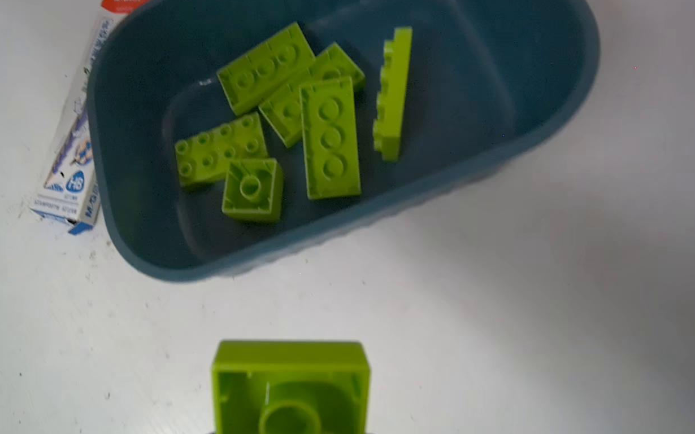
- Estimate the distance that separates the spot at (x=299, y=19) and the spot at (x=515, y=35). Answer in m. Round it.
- around 0.13 meters
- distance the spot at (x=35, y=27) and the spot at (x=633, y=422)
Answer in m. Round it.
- around 0.50 meters
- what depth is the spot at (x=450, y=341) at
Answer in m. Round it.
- around 0.22 meters
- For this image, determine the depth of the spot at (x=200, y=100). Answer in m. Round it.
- around 0.27 meters
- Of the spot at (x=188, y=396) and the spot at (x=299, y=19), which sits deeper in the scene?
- the spot at (x=299, y=19)
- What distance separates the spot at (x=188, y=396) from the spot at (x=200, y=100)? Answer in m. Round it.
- around 0.19 meters
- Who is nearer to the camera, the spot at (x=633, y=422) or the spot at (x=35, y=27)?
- the spot at (x=633, y=422)
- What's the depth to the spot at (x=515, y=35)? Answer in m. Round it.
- around 0.23 meters
